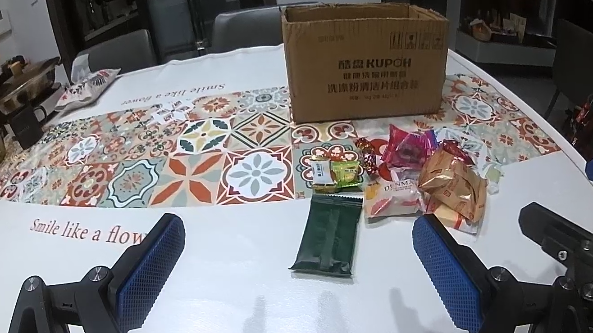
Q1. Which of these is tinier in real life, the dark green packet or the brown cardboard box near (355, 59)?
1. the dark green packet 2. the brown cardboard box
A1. 1

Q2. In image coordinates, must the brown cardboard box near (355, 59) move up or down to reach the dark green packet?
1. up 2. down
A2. 2

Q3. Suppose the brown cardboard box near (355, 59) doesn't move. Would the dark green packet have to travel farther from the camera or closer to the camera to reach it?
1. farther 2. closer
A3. 1

